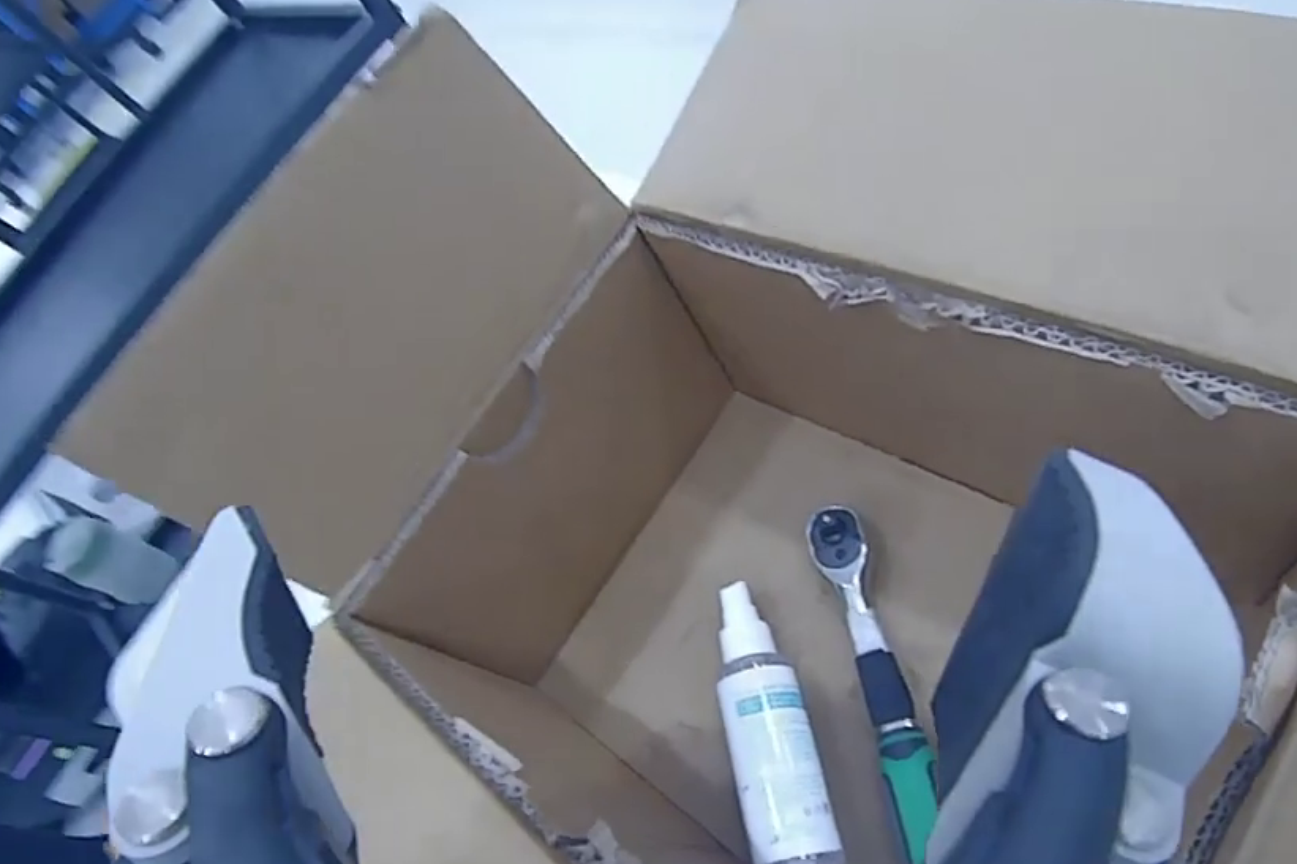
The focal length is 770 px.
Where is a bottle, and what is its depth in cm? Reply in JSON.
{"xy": [784, 796], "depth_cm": 33.0}
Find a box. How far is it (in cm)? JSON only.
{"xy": [924, 247], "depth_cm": 28.1}
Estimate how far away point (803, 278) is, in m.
0.316
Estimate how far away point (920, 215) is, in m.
0.287
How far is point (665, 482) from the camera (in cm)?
47.0
